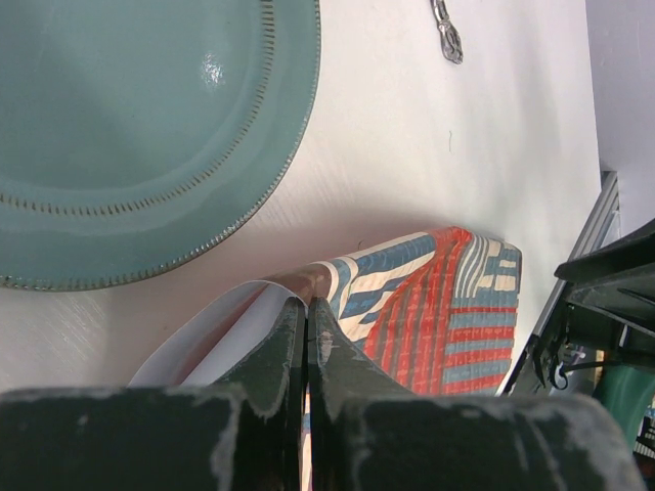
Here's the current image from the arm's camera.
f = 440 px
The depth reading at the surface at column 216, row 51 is 19.5 centimetres.
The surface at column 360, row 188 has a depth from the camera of 28.9 centimetres.
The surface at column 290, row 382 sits 7.8 centimetres from the camera.
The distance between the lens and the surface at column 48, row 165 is 15.2 centimetres.
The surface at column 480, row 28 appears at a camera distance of 38.1 centimetres.
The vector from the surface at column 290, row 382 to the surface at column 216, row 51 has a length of 16.6 centimetres.
